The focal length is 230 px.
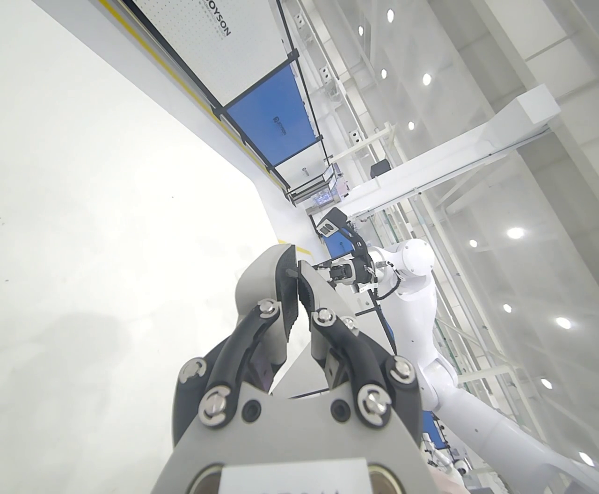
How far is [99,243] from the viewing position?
8.51 inches

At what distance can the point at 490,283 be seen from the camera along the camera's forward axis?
4.011 meters

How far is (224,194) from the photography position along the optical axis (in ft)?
1.682

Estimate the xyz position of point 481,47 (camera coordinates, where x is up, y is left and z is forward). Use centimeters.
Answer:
(262.9, -227.2, 244.8)

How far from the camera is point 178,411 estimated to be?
0.214 feet

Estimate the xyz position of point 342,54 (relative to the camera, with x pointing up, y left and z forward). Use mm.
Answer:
(4648, -1048, 4705)

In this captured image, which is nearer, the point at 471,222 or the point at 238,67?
the point at 238,67

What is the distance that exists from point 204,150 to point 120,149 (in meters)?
0.243

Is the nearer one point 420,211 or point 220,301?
point 220,301

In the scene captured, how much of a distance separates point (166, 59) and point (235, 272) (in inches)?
89.98

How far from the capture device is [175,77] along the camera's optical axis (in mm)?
1700

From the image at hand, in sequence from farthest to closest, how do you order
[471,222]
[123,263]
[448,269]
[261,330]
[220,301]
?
[448,269]
[471,222]
[220,301]
[123,263]
[261,330]

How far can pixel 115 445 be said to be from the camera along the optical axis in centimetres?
16.4

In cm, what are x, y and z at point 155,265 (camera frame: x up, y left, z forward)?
(-0.6, 18.0, 26.8)

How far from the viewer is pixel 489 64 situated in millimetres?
2466

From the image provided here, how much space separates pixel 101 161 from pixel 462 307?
5.834m

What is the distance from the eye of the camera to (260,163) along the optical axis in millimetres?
3027

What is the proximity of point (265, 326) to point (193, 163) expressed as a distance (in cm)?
46.2

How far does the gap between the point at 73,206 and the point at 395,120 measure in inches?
229.06

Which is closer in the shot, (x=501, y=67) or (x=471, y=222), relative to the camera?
(x=501, y=67)

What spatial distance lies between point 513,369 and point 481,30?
17.394 ft

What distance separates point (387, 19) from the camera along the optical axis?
3512 millimetres

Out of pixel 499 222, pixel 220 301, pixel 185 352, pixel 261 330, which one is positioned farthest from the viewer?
pixel 499 222
